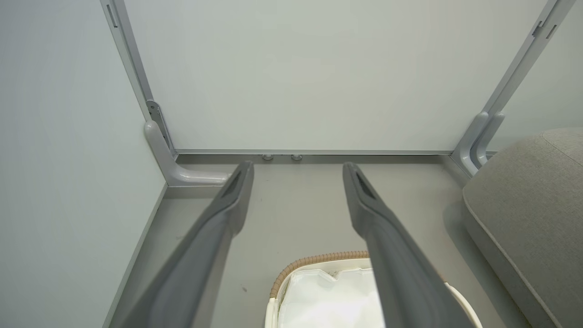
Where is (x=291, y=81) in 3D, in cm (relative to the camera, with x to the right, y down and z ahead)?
(0.0, -18.7, 55.8)

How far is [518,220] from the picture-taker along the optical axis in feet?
1.361

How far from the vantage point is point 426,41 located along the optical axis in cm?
52.2

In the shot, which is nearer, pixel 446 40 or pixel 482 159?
pixel 446 40

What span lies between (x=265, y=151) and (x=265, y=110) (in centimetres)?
14.5

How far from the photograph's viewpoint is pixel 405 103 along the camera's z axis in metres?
0.629

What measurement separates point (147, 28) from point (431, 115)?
76.9cm

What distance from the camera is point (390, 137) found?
706 millimetres

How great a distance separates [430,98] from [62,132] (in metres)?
0.784

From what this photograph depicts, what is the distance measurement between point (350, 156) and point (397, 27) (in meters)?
0.436

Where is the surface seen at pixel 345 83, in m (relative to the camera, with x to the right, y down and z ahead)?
(0.138, -0.189, 0.573)

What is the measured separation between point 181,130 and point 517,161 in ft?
2.608

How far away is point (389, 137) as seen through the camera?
706 mm

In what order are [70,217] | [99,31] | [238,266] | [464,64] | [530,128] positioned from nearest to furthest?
[70,217] → [99,31] → [238,266] → [464,64] → [530,128]

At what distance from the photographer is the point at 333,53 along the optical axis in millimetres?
522

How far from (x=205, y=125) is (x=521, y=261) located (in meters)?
0.772

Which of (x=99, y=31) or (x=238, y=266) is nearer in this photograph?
(x=99, y=31)

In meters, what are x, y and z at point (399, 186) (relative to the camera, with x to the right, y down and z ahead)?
(0.352, 0.099, 0.724)

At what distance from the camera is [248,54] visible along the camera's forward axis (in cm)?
50.5

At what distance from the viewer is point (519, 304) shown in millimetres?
423

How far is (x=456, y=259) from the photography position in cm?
54.4

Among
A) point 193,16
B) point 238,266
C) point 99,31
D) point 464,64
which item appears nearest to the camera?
point 99,31

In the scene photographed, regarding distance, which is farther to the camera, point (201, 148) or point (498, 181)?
point (201, 148)
